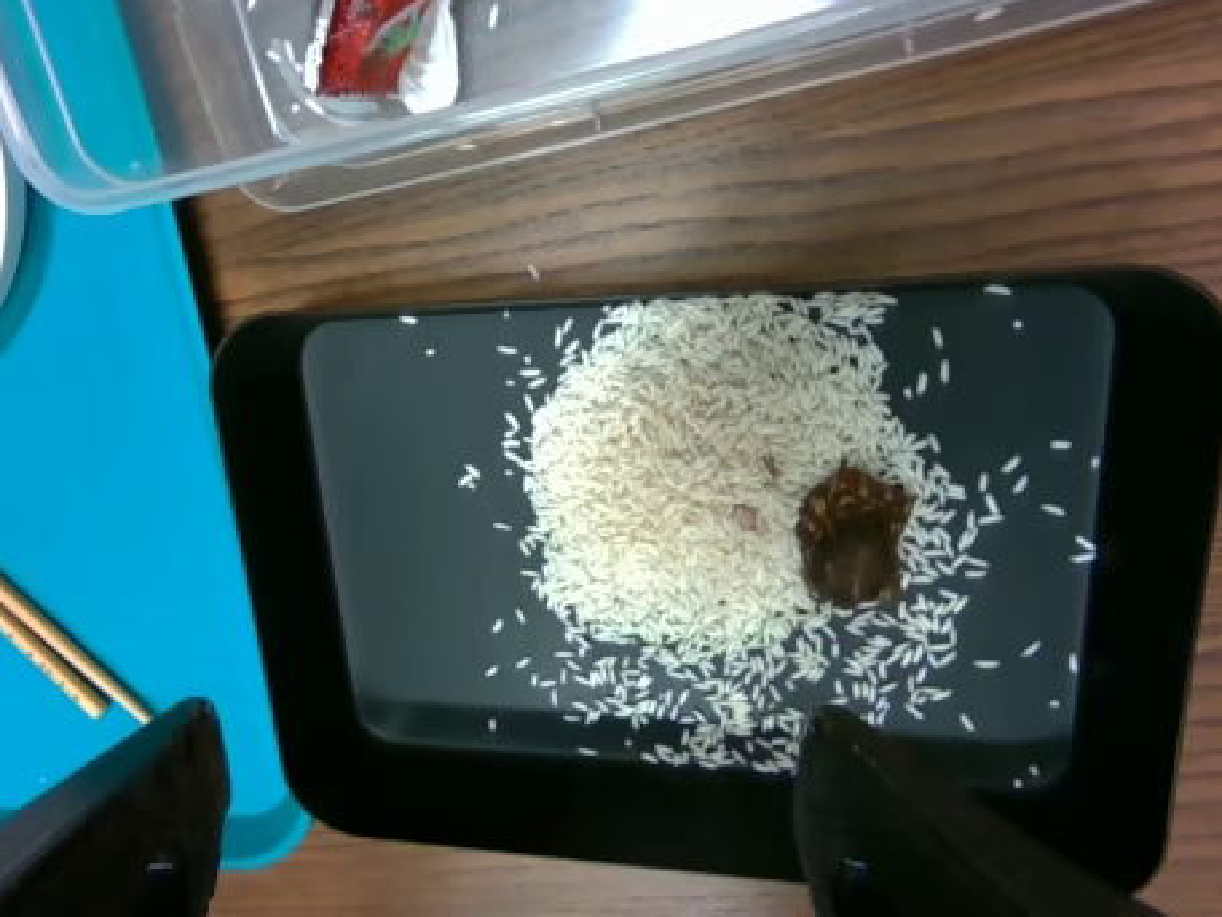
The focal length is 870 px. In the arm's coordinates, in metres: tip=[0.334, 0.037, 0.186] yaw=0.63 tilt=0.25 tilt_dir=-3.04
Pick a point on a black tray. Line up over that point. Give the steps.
Black tray: pixel (363, 403)
Going straight down, the gripper lands at: (640, 366)
Gap right in the picture ~ -0.094 m
Gap up in the picture ~ -0.018 m
Picture right, in the arm's axes = (cos(yaw), sin(yaw)) = (cos(0.63), sin(0.63)) = (0.808, 0.589)
Picture up, in the arm's axes = (-sin(yaw), cos(yaw)) = (-0.589, 0.808)
Move = gap right * picture right + gap up * picture up = -0.094 * (0.808, 0.589) + (-0.018) * (-0.589, 0.808) = (-0.065, -0.070) m
New position = tip + move = (0.334, 0.037) + (-0.065, -0.070) = (0.269, -0.033) m
Distance to move = sqrt((-0.065)**2 + (-0.070)**2) = 0.096 m
Lined up before the move (within 0.02 m)? 0.096 >= 0.02, so no
